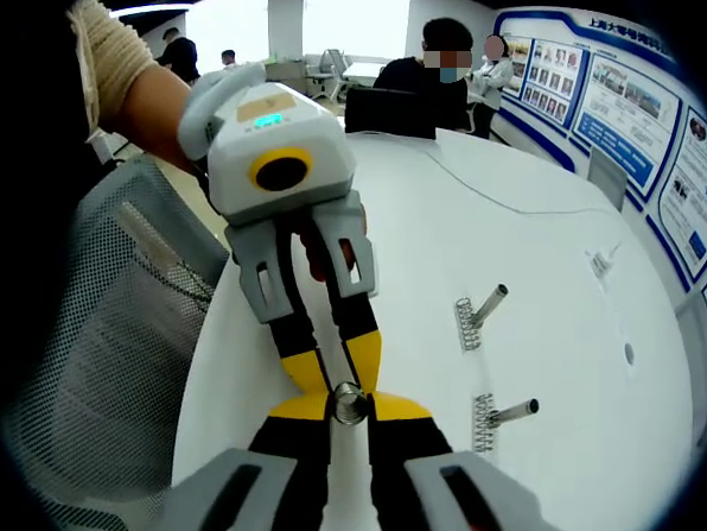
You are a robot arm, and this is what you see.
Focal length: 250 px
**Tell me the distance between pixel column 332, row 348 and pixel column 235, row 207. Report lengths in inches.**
~5.6 inches

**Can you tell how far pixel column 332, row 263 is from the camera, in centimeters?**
~13.9 centimeters

